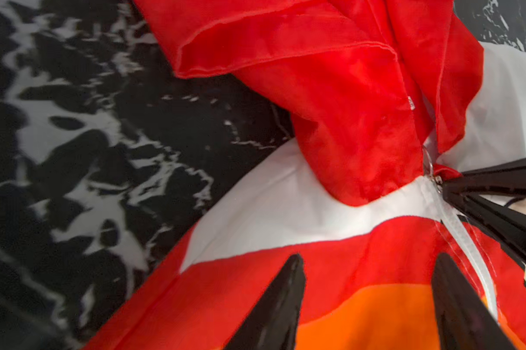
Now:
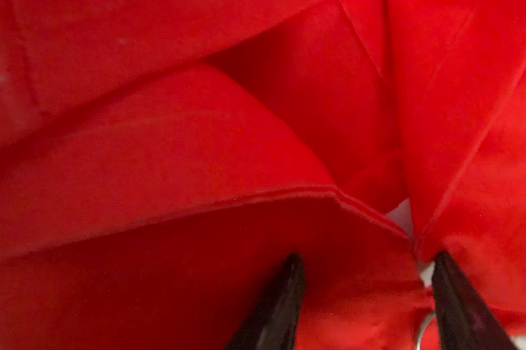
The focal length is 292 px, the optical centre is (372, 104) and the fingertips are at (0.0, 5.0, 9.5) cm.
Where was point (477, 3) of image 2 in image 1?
[424, 0]
